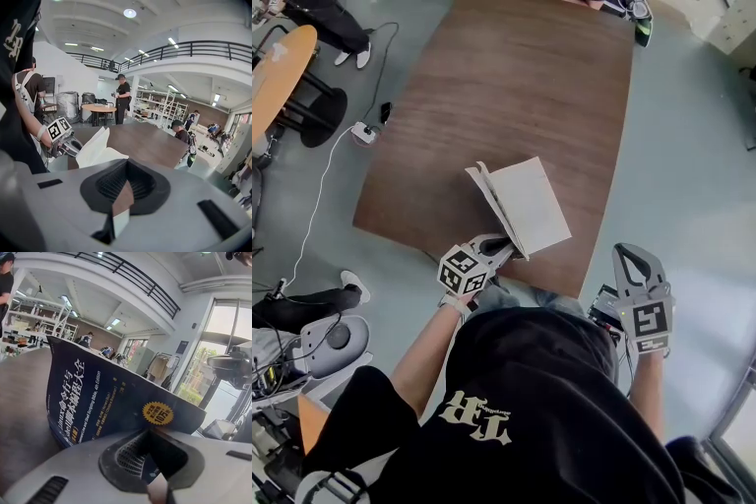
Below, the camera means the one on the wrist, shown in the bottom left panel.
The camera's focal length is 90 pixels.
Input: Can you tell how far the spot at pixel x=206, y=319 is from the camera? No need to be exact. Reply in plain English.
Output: The spot at pixel x=206, y=319 sits about 6 feet away.
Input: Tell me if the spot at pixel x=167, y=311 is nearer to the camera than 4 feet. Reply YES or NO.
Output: NO
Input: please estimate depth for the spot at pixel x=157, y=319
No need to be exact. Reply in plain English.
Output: It's roughly 8 feet from the lens.
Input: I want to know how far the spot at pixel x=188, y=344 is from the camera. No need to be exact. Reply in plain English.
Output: The camera is 7 feet from the spot at pixel x=188, y=344.
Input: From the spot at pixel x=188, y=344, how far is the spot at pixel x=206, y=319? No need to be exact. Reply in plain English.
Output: About 4 feet, straight-line.
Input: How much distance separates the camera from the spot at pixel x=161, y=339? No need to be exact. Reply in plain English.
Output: 10 feet.
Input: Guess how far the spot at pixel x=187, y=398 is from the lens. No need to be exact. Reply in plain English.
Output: Close to 7 feet.
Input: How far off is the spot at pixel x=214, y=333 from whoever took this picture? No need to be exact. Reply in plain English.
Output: Depth: 5 feet.
